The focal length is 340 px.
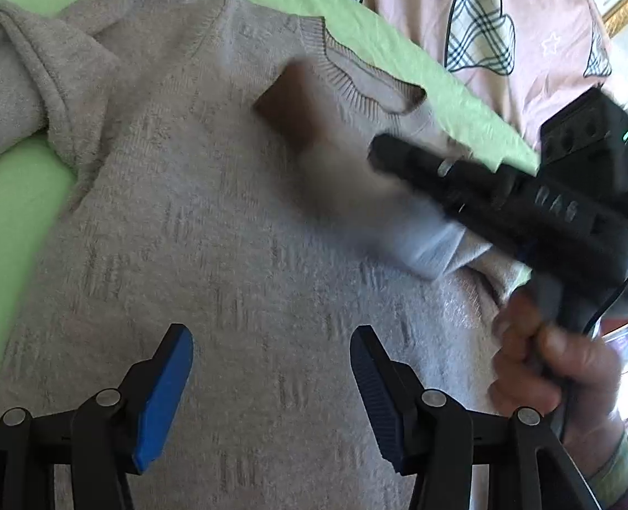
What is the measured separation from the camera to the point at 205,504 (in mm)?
110

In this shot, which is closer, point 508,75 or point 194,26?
point 194,26

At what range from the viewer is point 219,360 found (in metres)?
0.148

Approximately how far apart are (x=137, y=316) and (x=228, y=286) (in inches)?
2.02

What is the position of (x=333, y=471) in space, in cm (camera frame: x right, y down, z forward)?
(1.3, 10.8, 14.8)

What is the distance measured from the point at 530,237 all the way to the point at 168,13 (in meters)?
0.280

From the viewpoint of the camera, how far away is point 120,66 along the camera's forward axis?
158 mm

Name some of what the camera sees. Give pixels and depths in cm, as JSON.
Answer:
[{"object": "sweater", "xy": [222, 259], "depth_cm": 17.1}]

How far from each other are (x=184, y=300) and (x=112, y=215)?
0.051 m

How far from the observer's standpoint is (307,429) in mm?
153

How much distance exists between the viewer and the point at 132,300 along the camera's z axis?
5.06 inches

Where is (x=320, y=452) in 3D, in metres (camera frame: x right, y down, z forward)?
(0.006, 0.097, 0.150)

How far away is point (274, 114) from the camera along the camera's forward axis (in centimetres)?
22.5

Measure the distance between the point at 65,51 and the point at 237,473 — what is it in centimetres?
22.8

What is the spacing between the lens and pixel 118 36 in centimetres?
16.4

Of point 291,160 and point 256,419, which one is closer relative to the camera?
point 256,419

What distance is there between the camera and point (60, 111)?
126mm

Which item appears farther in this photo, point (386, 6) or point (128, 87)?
point (386, 6)
